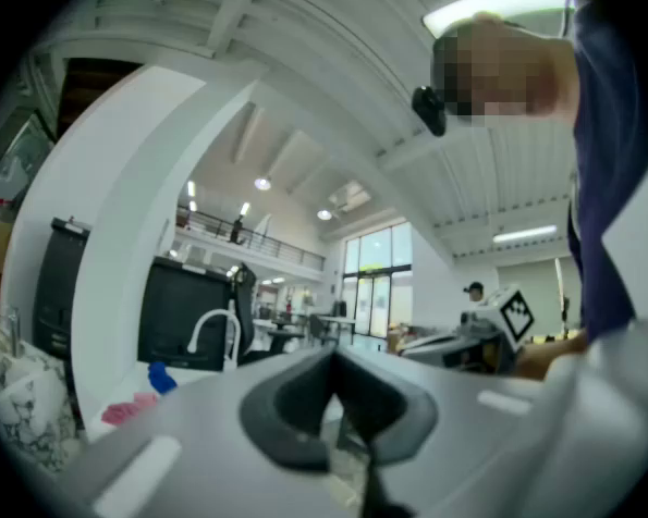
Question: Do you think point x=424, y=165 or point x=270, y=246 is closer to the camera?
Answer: Point x=424, y=165.

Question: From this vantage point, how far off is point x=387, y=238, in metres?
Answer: 6.07 metres.

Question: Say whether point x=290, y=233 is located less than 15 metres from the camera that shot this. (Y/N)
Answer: Y.

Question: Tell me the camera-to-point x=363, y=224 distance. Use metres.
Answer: 6.64 metres.

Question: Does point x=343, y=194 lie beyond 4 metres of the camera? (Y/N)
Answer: Y.

